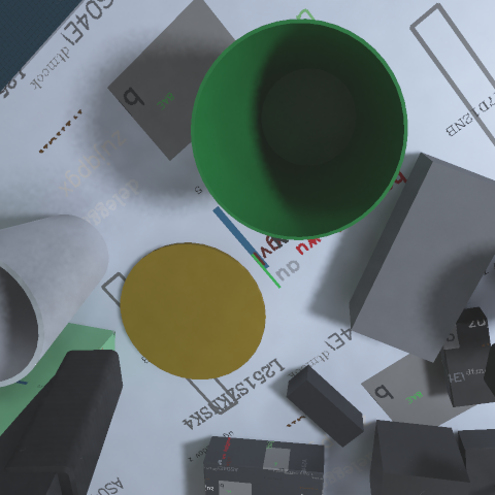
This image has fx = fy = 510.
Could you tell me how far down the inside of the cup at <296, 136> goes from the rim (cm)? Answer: ~10.3 cm
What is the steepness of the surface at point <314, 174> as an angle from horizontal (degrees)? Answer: ~79 deg
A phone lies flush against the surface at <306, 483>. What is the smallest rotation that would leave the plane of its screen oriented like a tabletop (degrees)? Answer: ~0 deg
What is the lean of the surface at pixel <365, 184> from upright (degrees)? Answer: ~6 deg
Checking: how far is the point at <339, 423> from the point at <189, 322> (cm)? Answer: ~12.0 cm
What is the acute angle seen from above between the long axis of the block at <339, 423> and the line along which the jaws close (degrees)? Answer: ~43 deg
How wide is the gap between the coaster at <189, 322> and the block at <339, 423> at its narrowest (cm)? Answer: ~3.2 cm
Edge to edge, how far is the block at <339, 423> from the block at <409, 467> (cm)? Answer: ~1.1 cm
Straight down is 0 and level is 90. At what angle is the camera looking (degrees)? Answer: ~20 deg
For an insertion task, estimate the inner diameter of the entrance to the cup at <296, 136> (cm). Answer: ~8.1 cm
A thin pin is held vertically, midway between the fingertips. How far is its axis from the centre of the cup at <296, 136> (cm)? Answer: ~3.3 cm
